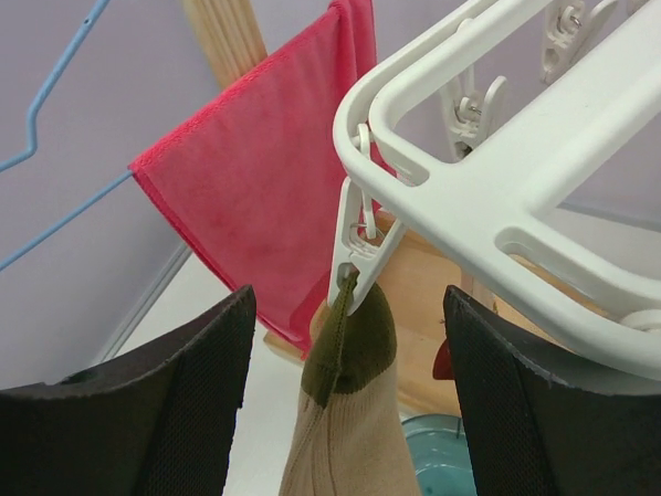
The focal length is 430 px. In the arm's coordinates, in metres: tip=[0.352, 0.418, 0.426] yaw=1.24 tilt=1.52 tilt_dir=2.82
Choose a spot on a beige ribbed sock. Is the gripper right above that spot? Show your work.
Beige ribbed sock: at (349, 449)
Spot straight below the gripper: (360, 333)
Error right in the picture ≈ -0.009 m
Error up in the picture ≈ -0.037 m
Picture right, in the arm's axes = (cos(yaw), sin(yaw)) = (cos(1.24), sin(1.24)) = (0.325, 0.946)
Picture up, in the arm's axes = (-sin(yaw), cos(yaw)) = (-0.946, 0.325)
Move = error right × picture right + error up × picture up = -0.009 × (0.325, 0.946) + (-0.037) × (-0.946, 0.325) = (0.032, -0.021) m
New position = tip + move = (0.352, 0.418) + (0.032, -0.021) = (0.384, 0.397) m
Distance to move = √(0.032² + (-0.021)²) = 0.038 m
Lined up (within 0.02 m)? 0.038 ≥ 0.02, so no
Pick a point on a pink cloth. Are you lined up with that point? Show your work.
Pink cloth: at (247, 178)
Spot straight below the gripper: (360, 333)
Error right in the picture ≈ -0.101 m
Error up in the picture ≈ 0.175 m
Picture right, in the arm's axes = (cos(yaw), sin(yaw)) = (cos(1.24), sin(1.24)) = (0.325, 0.946)
Picture up, in the arm's axes = (-sin(yaw), cos(yaw)) = (-0.946, 0.325)
Move = error right × picture right + error up × picture up = -0.101 × (0.325, 0.946) + 0.175 × (-0.946, 0.325) = (-0.198, -0.039) m
New position = tip + move = (0.352, 0.418) + (-0.198, -0.039) = (0.154, 0.379) m
Distance to move = √((-0.198)² + (-0.039)²) = 0.202 m
Lined up (within 0.02 m)? 0.202 ≥ 0.02, so no
